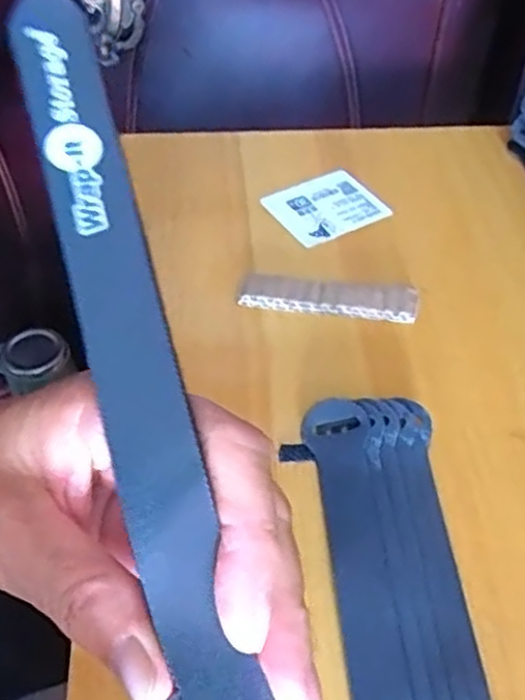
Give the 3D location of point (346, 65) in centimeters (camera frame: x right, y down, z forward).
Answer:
(6.4, -21.7, 55.3)

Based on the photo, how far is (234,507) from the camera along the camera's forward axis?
15.6cm

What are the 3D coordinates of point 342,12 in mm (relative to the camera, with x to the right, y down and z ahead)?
(59, -250, 538)

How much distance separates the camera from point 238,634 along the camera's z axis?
0.151 metres

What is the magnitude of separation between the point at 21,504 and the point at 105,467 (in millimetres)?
22

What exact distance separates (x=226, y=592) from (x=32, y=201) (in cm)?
52.0

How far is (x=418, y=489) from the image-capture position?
274mm

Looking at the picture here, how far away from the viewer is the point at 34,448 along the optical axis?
0.183m

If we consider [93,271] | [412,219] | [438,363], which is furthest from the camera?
[412,219]

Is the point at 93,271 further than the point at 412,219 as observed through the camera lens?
No

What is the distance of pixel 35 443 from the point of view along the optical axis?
7.20 inches

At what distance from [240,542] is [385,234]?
0.273 metres

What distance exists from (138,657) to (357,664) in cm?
10.1

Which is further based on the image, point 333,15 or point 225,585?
point 333,15

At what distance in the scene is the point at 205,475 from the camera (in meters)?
0.158

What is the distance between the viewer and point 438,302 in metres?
0.356

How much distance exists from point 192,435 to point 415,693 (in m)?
0.126

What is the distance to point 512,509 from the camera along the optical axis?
0.904ft

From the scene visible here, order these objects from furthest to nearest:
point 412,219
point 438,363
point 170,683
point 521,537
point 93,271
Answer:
point 412,219, point 438,363, point 521,537, point 93,271, point 170,683

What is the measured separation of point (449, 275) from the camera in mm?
373

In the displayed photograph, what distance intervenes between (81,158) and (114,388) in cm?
6.1

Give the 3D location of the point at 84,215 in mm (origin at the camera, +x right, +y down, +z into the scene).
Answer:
(-44, -33, 179)

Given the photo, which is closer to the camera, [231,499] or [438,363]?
[231,499]
